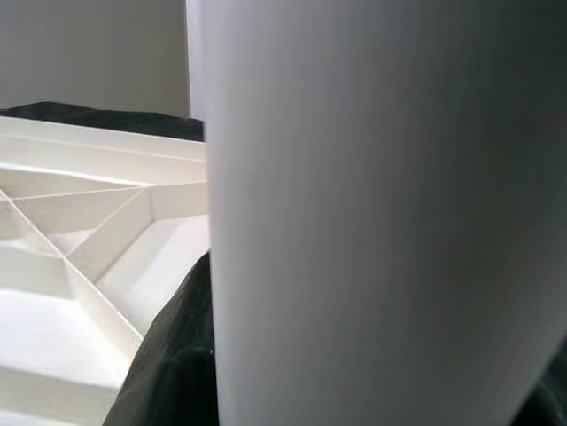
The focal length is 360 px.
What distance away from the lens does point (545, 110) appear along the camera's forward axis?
0.04 metres

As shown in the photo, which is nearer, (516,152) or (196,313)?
(516,152)

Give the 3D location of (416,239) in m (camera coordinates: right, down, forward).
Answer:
(0.019, 0.004, 0.051)

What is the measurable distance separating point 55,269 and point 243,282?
0.20 metres

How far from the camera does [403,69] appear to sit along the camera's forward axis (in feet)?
0.14

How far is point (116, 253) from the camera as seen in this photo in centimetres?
24.2

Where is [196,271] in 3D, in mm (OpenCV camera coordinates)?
(-19, 14, 78)

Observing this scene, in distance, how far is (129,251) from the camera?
247 millimetres

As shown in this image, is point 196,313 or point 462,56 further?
point 196,313

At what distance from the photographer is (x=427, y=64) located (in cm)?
4.4

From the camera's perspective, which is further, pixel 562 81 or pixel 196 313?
pixel 196 313

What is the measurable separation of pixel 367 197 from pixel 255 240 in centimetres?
2.0

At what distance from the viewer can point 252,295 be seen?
6.0 cm

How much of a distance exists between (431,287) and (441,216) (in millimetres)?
12

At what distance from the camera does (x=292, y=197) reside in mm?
52

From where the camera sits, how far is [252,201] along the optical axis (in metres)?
0.06

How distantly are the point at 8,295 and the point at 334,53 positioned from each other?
0.23 meters

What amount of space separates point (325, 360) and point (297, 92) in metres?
0.04

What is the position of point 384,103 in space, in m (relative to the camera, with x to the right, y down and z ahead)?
(0.013, -0.013, 0.045)

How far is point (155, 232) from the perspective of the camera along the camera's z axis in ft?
0.89
